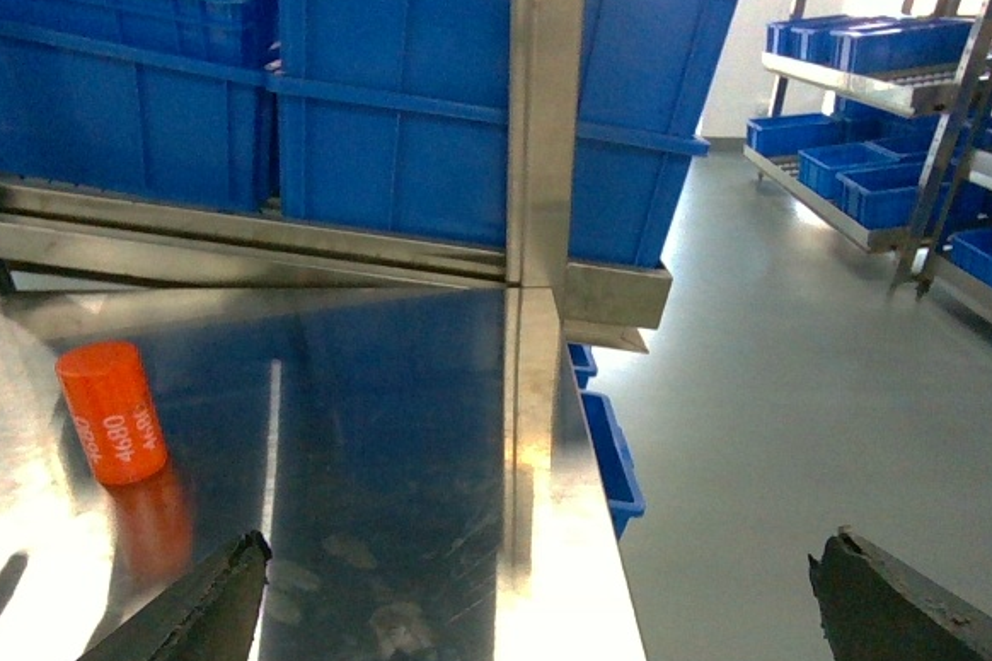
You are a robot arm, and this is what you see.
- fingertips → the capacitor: 15.5 inches.
